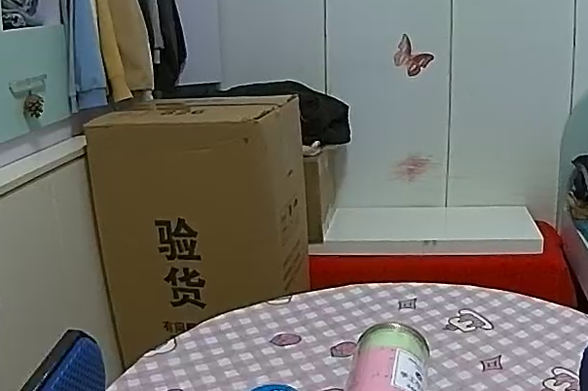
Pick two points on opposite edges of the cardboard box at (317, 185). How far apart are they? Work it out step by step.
Physical size ≈ 26.9 cm
Opposite edges: (311, 242), (322, 148)
Size in pixels = sqrt((322 - 311)^2 + (242 - 148)^2) = 95 px
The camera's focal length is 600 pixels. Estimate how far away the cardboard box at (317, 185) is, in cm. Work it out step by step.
Depth = focal length * physical size / size in pixels = 600 * 26.9 / 95 = 169.9 cm
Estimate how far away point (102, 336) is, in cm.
137.2
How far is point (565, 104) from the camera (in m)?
1.822
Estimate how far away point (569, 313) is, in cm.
64.2
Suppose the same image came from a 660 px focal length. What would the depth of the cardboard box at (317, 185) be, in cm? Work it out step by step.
Depth = focal length * physical size / size in pixels = 660 * 26.9 / 95 = 186.9 cm
